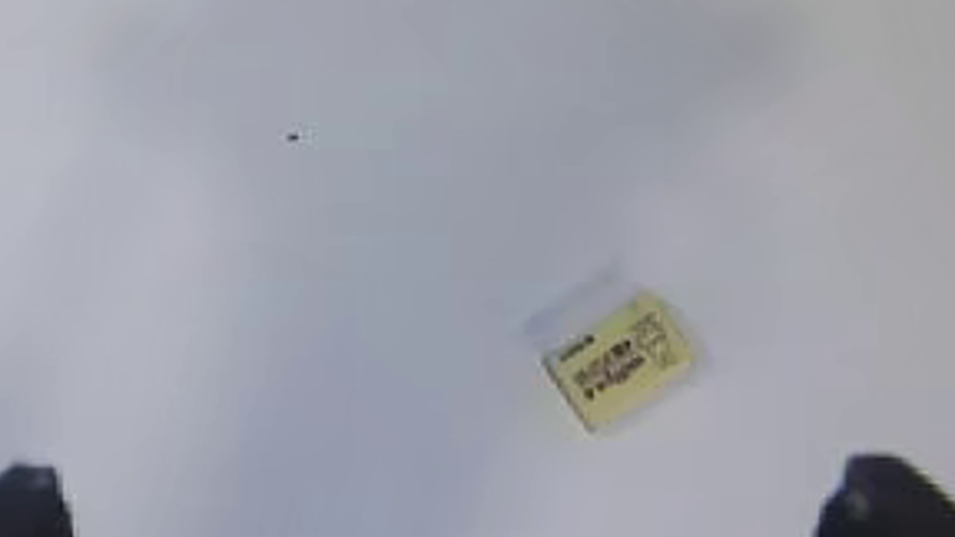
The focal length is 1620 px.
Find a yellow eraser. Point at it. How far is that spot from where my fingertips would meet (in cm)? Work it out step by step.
Where the fingertips would meet: at (441, 505), depth ≈ 12.1 cm
Yellow eraser: at (631, 359), depth ≈ 41.0 cm
Ahead = object depth - fingertip depth = 41.0 - 12.1 = 28.9 cm
Right of the fingertips ≈ 4.5 cm
Down from the fingertips ≈ 2.4 cm
Straight-line distance = √(ahead² + right² + down²) = √(28.9² + 4.5² + 2.4²) = 29.3 cm
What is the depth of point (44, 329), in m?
0.412
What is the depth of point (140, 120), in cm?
42.5
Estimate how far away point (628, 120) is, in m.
0.434
